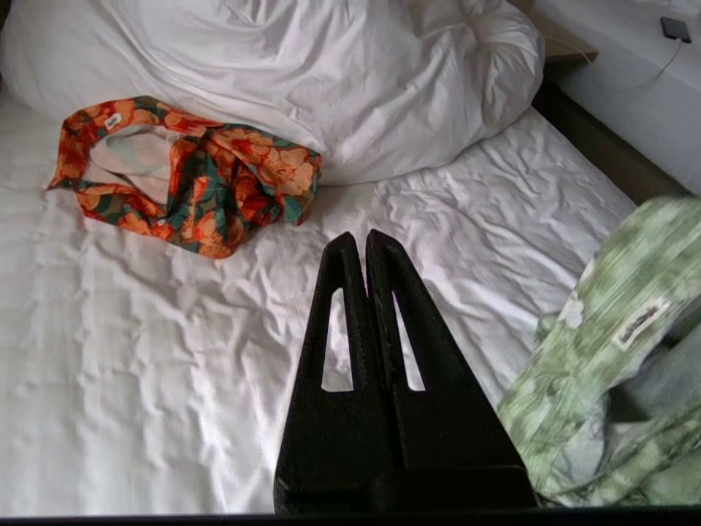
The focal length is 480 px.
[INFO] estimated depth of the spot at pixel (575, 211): 85 cm.
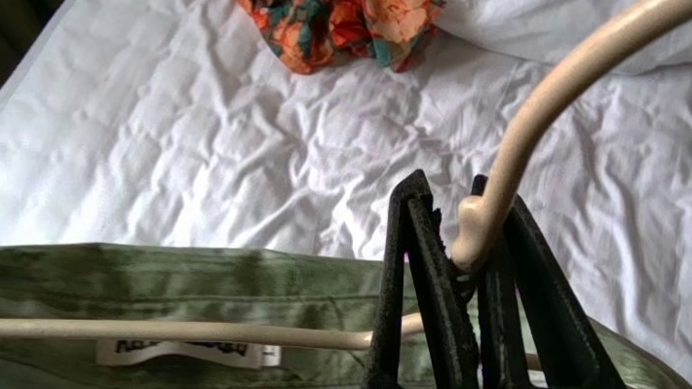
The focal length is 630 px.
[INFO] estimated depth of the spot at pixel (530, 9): 82 cm.
